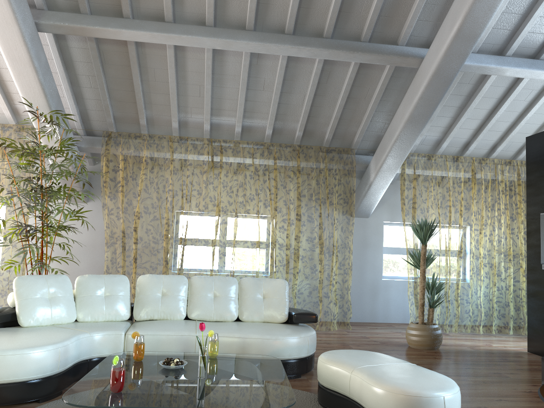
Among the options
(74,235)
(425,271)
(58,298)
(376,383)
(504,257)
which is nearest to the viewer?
(376,383)

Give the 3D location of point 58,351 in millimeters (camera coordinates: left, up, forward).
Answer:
(1475, -1021, 3251)

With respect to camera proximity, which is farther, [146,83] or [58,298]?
[146,83]

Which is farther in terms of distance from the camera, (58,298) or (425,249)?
(425,249)

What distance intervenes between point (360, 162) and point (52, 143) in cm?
416

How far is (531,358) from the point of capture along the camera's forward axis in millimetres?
5224

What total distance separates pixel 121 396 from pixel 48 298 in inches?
75.5

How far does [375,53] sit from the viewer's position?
5.15 m

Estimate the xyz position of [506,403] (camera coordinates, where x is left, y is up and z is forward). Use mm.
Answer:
(-1779, -1513, 3574)

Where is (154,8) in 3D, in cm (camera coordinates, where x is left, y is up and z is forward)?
(122, 203, 490)

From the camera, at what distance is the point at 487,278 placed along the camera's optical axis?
499 inches

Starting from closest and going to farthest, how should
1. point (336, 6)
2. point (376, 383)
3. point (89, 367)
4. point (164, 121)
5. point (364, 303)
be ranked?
1. point (376, 383)
2. point (89, 367)
3. point (336, 6)
4. point (164, 121)
5. point (364, 303)

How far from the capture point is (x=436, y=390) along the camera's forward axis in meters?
2.62

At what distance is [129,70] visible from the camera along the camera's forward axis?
5.60 metres

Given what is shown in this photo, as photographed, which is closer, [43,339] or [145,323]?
[43,339]

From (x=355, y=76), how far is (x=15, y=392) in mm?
4714

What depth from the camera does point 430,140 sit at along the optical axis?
22.4 feet

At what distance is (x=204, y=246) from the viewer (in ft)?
39.9

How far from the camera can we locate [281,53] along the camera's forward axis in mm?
5109

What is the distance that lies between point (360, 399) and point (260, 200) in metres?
9.67

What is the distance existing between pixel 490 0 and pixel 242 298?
356 cm

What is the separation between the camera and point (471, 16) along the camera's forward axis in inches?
172

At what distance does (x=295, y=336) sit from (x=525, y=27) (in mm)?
4114
